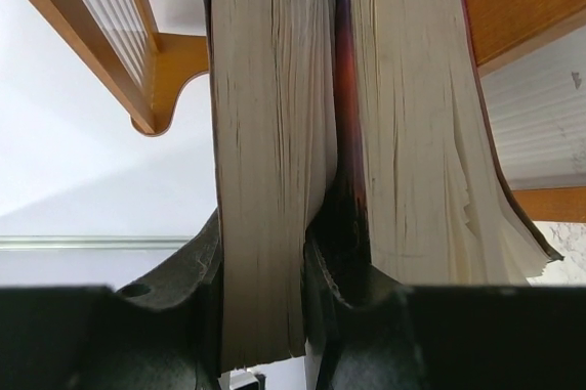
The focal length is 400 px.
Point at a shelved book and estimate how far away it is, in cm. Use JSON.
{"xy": [349, 113], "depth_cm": 10.3}
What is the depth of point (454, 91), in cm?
10.2
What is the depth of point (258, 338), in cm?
9.9
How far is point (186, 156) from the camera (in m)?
0.69
